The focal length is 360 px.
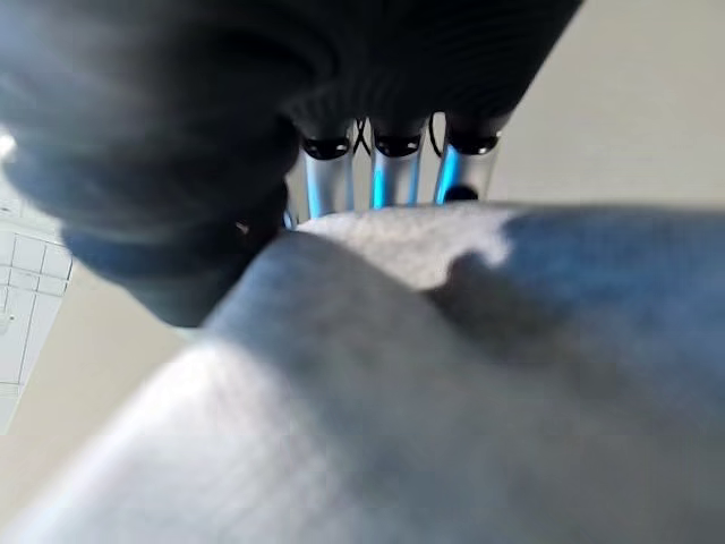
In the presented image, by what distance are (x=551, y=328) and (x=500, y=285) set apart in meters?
0.015

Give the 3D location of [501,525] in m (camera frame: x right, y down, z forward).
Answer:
(0.027, 0.040, 0.061)

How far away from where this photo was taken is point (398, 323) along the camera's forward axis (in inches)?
3.32

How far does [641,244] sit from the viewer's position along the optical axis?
0.086 m

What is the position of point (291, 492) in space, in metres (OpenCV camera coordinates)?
(-0.010, 0.037, 0.065)

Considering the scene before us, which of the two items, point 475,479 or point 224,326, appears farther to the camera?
point 224,326

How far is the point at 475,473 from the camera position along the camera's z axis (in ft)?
0.216

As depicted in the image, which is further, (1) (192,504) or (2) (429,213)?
(2) (429,213)

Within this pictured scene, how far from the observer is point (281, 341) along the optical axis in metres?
0.082

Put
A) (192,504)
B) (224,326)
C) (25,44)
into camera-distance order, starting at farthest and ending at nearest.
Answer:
(224,326), (192,504), (25,44)

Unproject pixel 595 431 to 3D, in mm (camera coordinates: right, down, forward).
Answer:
(49, 28, 70)

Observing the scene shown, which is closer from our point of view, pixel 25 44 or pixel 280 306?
pixel 25 44

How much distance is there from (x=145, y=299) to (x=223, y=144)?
43mm

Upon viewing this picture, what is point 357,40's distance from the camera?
6.0cm

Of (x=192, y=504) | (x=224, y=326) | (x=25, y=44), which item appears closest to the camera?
(x=25, y=44)

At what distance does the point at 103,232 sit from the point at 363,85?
5.7 centimetres

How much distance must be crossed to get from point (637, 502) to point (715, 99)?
1.566 feet

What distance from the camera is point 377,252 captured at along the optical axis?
0.096m

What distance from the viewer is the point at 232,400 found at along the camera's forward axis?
75mm

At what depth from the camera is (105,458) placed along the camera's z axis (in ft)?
0.238

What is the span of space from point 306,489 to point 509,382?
47 mm

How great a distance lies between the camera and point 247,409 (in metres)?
0.073
